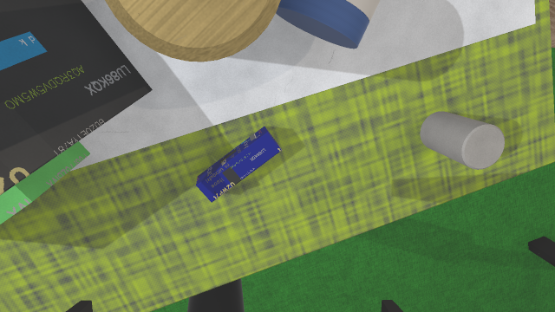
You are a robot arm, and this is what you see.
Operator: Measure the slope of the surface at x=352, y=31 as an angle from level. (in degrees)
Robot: 33
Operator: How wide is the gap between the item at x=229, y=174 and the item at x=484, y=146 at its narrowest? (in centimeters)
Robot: 11
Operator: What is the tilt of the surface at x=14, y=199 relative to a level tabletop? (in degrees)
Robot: 0
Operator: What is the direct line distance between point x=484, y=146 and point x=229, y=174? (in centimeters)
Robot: 17
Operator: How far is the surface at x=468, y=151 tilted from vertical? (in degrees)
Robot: 88
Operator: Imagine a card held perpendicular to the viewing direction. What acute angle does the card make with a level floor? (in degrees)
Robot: 19
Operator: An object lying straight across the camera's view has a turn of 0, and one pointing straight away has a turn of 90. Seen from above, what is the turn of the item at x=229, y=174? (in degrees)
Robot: 36
